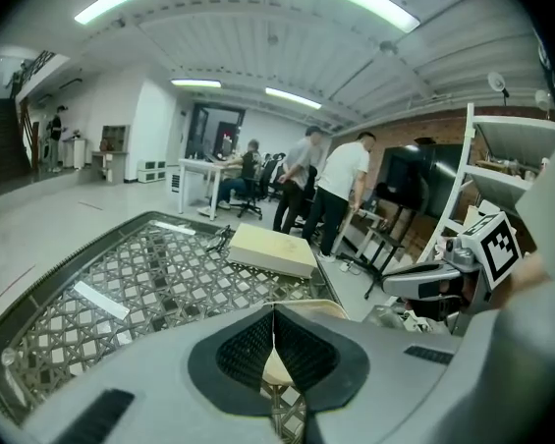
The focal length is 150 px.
(1) How far from the camera would you say pixel 261,133 is (meters)? Digits only.
Solution: 4.23
(2) What's the camera depth reading for pixel 144,145 (meters)? Digits only.
Solution: 2.49
(3) Estimate the camera's range to pixel 186,273. In meters, please. Digits only.
Solution: 0.27
(4) Taking depth into account, what's the distance between pixel 144,145 and pixel 186,273 (meters)? Digits only.
Solution: 4.04
